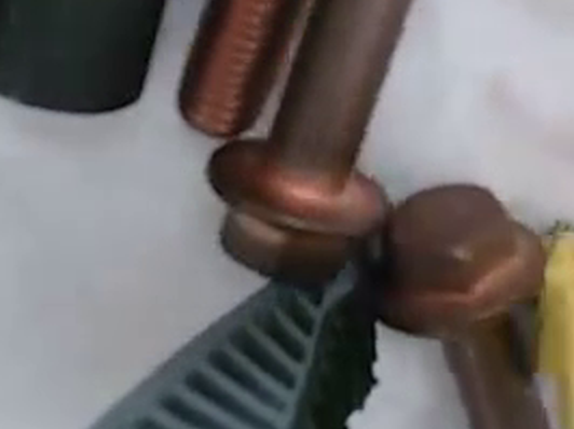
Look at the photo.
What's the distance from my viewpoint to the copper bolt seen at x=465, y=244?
About 11.7cm
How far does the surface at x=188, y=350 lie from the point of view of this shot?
About 11.1cm
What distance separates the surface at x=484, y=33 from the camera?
About 11.5cm
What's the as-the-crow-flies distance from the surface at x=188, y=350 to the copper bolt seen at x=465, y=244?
About 3.4cm
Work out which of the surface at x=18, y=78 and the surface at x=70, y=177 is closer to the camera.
The surface at x=18, y=78
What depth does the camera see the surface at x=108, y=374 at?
About 14.5cm
